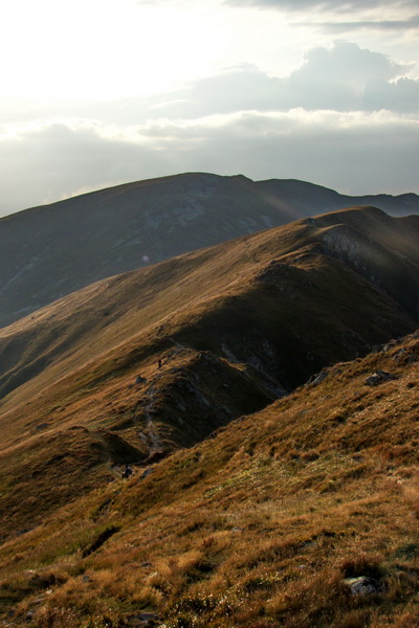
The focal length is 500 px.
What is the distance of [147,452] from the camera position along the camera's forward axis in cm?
5022

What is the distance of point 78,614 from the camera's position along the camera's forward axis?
15234 mm

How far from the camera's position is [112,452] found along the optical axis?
50062mm

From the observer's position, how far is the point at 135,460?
4881 cm

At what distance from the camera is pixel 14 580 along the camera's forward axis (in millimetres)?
20406

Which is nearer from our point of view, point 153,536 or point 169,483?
point 153,536

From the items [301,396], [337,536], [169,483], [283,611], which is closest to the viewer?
[283,611]

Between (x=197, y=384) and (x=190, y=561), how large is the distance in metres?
51.4

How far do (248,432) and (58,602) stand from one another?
69.3 ft

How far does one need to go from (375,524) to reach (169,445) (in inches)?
1500

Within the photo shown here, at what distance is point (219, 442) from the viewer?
37.7 meters

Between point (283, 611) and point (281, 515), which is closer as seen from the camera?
point (283, 611)

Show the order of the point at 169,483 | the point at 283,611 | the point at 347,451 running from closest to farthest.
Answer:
1. the point at 283,611
2. the point at 347,451
3. the point at 169,483

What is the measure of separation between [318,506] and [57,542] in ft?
55.5

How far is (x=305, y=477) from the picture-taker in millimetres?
24047

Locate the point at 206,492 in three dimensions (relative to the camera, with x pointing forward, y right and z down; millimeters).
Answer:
(27766, -146, 9964)

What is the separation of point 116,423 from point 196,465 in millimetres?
27253

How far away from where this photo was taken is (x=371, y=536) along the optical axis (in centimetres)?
1533

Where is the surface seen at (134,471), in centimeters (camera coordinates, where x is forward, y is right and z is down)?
(4059, -611, 1286)

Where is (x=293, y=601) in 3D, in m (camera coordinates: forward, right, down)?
(12.44, 2.11, 7.19)

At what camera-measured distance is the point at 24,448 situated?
58.4m

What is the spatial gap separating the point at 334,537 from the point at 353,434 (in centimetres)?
1161

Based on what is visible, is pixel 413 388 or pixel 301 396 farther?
pixel 301 396
